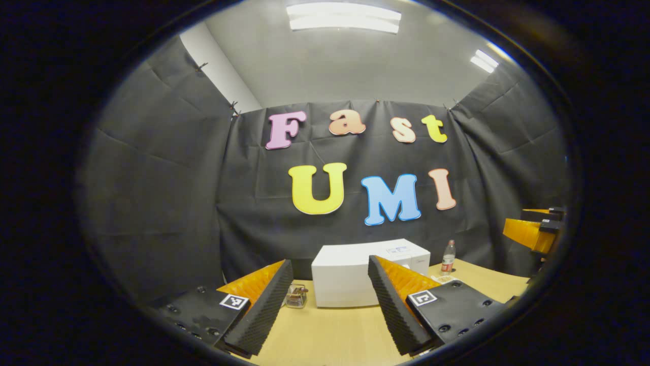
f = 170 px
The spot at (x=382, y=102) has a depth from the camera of 1180 mm.
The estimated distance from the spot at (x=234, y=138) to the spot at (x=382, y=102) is 1289 mm.
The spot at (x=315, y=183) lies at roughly 980 mm from the camera.
